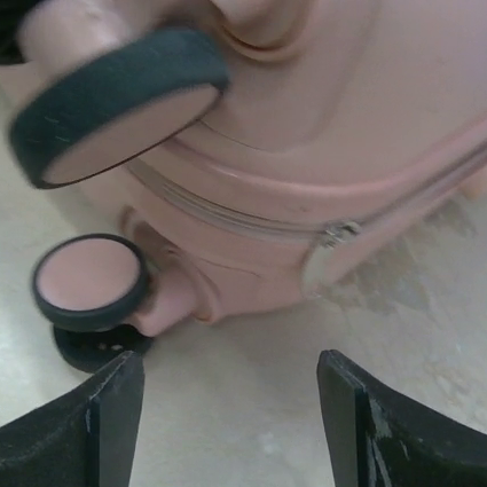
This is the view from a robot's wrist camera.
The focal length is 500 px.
If you reflected this image in a mirror held along its side edge, would the reflection show the silver zip slider to the right or left of the wheel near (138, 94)?
a: right
b: left
b
Suppose the silver zip slider moved straight down the image without any sideways drift. Would it end up in the right half of the frame?
a: no
b: yes
b
If I poke the wheel on its left side, will it slide toward the centre of the photo?
a: no
b: yes
b
If a function returns true when its first argument is nearer the camera, does `check(the wheel, the silver zip slider)` return true?
a: yes
b: no
a
If a radar at the camera scanned the scene, which of the silver zip slider or the wheel would give the longer echo delay?
a: the wheel
b: the silver zip slider
b
